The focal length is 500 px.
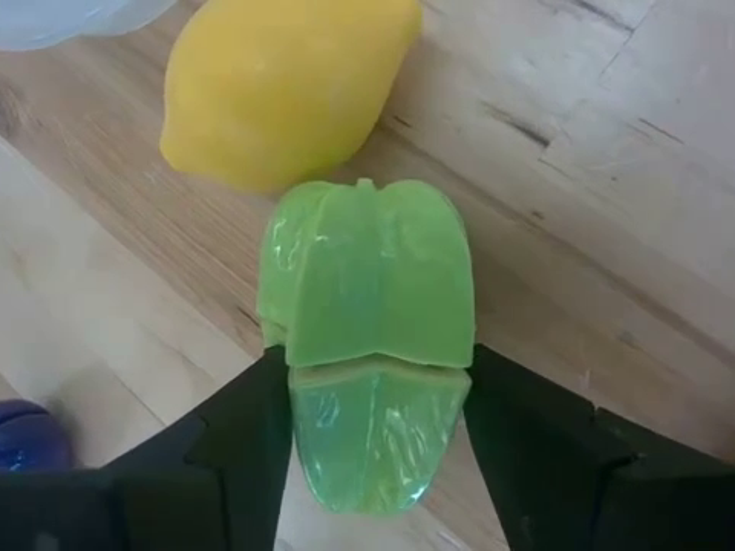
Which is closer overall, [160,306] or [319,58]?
[319,58]

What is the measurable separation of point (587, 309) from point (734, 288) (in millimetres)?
28

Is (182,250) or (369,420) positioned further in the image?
(182,250)

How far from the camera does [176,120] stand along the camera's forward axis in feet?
0.335

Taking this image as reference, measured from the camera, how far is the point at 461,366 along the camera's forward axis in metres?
0.091

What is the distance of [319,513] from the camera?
0.149m

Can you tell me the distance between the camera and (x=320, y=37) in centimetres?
9.2

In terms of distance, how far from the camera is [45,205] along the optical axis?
0.169 meters

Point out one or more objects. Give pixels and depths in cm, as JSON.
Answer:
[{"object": "small yellow toy lemon", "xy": [284, 80], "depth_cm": 9.4}]

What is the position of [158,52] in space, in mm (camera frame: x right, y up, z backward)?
(-63, 67, -144)

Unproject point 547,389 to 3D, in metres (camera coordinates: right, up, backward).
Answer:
(0.029, -0.019, -0.083)

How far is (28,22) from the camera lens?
10.1cm

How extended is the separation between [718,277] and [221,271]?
0.408 feet

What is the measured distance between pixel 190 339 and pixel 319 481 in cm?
8.0

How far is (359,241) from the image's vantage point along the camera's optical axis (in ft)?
0.285

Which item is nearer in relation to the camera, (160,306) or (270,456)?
(270,456)

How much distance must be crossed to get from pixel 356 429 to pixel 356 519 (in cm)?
7.0

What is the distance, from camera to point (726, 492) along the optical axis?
0.044 metres
